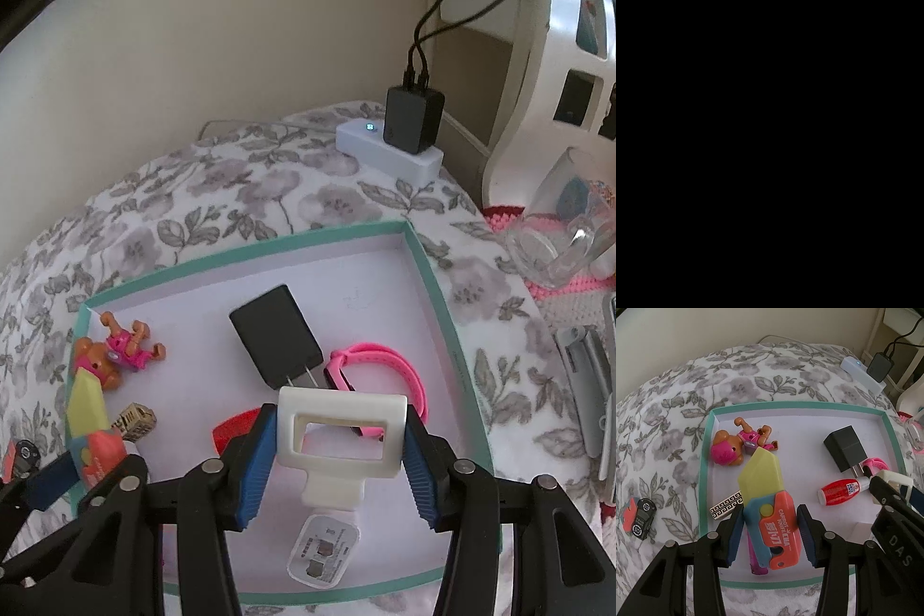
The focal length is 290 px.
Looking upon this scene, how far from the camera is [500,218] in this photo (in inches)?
9.42

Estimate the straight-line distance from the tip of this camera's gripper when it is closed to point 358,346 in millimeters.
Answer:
55

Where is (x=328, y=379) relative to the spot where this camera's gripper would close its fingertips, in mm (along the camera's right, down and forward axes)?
(-1, -7, 42)

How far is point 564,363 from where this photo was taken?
16.1cm

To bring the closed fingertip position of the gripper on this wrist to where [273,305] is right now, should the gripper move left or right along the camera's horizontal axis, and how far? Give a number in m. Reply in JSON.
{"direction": "left", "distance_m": 0.034}

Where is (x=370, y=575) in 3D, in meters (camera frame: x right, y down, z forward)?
(0.034, 0.160, 0.117)

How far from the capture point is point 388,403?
10.2 cm

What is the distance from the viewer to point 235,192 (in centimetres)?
28.8

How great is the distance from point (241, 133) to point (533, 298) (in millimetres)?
409

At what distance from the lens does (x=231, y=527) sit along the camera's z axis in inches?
2.31

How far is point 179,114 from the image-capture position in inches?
13.71

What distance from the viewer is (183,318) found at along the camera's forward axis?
0.22 meters

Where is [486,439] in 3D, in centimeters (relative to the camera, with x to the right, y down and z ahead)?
(9.6, 7.0, 12.5)

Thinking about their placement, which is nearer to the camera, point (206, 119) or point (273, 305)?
point (273, 305)

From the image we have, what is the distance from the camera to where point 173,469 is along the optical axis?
6.48 inches

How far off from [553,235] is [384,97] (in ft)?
1.24

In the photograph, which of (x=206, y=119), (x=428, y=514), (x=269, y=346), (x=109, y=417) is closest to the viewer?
(x=428, y=514)

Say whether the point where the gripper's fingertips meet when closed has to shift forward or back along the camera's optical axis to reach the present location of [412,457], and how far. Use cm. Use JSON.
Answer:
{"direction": "back", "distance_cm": 4.0}

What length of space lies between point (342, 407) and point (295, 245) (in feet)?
0.45

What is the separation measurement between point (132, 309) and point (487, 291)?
30.2cm

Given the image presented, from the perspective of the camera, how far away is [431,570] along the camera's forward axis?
103 millimetres

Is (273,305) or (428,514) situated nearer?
(428,514)

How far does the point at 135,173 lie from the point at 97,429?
0.41 meters

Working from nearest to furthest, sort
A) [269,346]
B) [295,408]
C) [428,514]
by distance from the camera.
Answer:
[428,514] < [295,408] < [269,346]

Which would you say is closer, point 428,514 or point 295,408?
point 428,514

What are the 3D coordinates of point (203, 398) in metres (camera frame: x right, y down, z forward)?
(-0.073, 0.061, 0.186)

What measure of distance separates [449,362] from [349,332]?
0.227 ft
